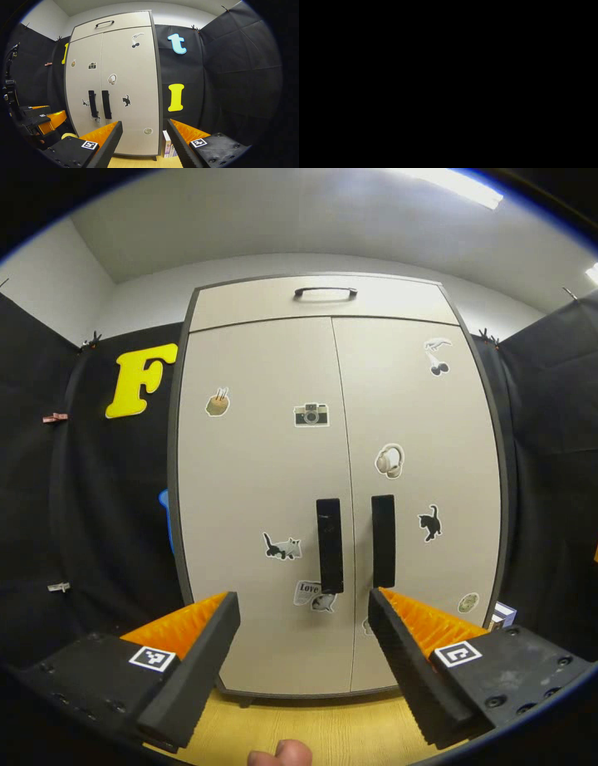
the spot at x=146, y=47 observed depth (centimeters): 38.8
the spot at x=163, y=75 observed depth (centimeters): 88.4
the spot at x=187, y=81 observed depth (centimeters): 90.7
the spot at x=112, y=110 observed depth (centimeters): 37.9
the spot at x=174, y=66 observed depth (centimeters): 89.4
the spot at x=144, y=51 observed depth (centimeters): 38.8
